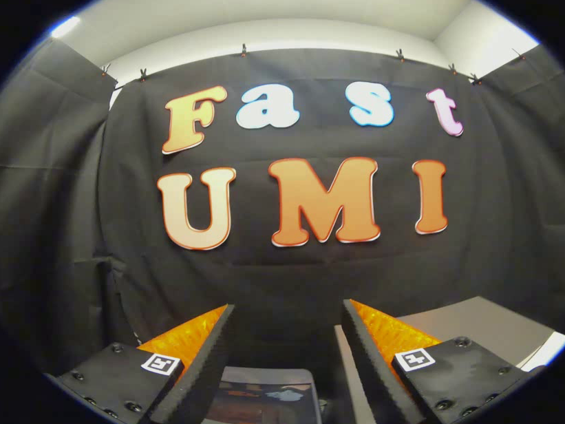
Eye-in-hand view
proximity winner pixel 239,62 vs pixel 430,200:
pixel 430,200
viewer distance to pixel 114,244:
0.801 m
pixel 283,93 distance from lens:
0.871 m
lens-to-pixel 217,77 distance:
0.910 m
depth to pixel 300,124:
0.847 m
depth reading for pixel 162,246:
0.855 m
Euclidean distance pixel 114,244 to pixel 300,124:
1.002 m
